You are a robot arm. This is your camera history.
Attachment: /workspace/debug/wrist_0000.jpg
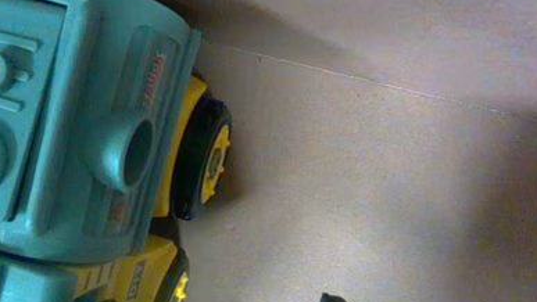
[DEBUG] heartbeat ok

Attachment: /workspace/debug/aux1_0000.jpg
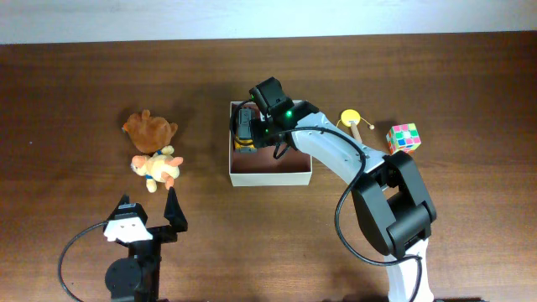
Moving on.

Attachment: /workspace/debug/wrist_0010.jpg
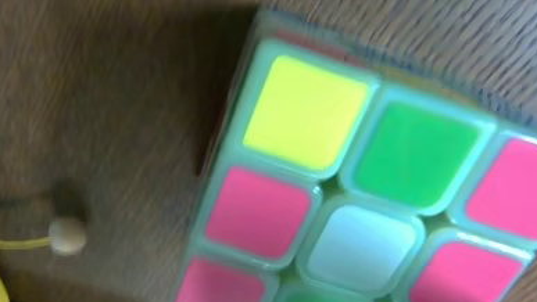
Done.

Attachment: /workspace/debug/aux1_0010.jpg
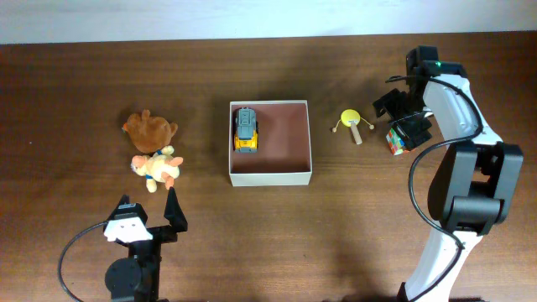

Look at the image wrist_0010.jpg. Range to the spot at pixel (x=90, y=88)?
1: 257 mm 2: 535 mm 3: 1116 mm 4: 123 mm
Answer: 4
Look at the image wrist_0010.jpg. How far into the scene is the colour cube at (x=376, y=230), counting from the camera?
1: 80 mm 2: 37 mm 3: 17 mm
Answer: 1
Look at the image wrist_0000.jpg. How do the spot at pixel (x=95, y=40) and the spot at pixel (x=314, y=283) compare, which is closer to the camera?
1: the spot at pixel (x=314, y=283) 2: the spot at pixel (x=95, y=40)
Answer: 2
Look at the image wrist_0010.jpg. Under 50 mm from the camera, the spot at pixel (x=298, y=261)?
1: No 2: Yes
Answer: 1
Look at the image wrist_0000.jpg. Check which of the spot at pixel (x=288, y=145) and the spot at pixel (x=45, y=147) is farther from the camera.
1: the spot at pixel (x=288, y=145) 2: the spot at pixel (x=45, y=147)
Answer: 1
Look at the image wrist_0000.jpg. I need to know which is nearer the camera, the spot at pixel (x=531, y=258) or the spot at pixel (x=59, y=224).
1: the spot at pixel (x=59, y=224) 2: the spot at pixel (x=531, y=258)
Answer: 1
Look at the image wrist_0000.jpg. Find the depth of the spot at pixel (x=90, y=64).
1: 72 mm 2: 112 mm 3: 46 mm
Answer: 1
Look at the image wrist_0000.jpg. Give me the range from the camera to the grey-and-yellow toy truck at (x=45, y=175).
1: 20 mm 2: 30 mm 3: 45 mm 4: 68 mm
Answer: 4
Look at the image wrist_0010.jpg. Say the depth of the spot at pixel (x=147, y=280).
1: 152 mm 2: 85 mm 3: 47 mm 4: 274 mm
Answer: 1
